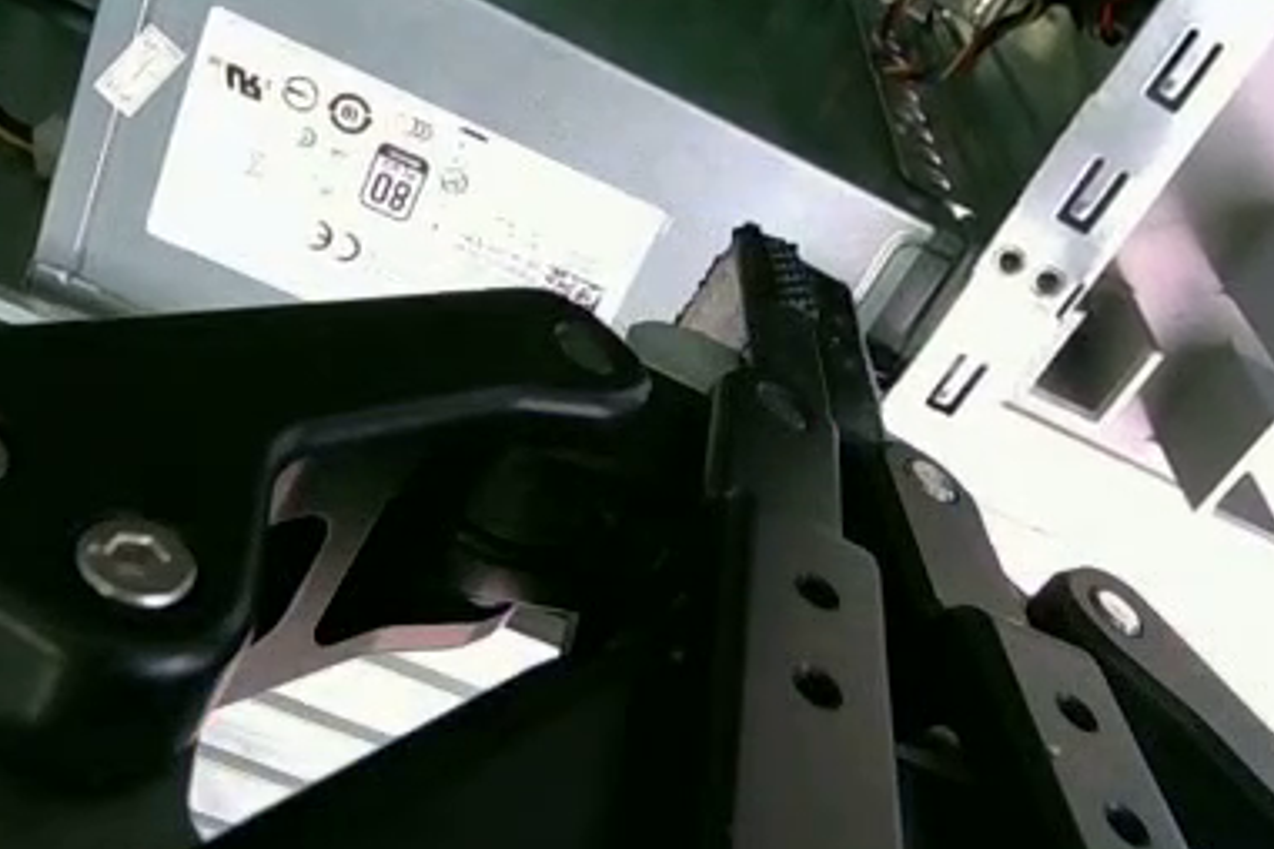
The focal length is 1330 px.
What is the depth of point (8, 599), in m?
0.070
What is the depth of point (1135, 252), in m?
0.382
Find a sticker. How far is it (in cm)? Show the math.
Position in the image: (312, 178)
Edges: (178, 117), (613, 315)
Size in the image = sqrt((613 - 178)^2 + (315 - 117)^2) = 478 px
Physical size ≈ 7.7 cm
Distance from the camera = focal length * physical size / size in the image = 1330 * 7.7 / 478 = 21.4 cm
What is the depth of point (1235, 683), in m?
0.473
